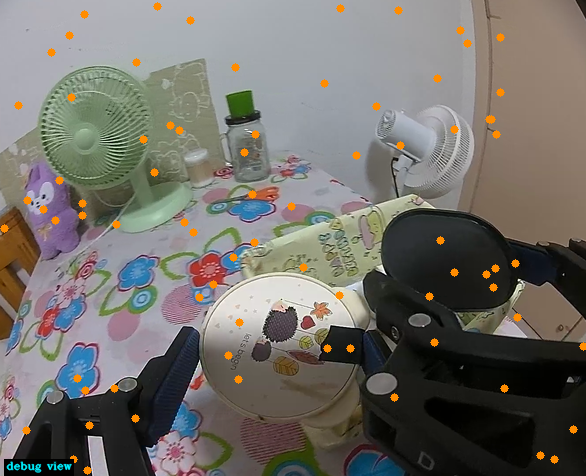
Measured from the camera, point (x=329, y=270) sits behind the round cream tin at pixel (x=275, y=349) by 151 millimetres.
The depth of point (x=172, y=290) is 326 millimetres.
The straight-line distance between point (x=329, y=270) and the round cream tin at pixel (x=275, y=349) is 158 millimetres.
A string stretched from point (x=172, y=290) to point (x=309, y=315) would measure 267 millimetres.
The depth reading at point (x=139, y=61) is 424 millimetres.
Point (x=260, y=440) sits 177 millimetres from the camera.
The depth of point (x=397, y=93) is 743 millimetres.
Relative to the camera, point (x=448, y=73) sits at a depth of 765 millimetres.
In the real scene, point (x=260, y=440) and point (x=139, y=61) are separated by 680 millimetres, point to point.
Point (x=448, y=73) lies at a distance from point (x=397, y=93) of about 306 millimetres.
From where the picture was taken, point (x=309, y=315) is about 120 millimetres away.
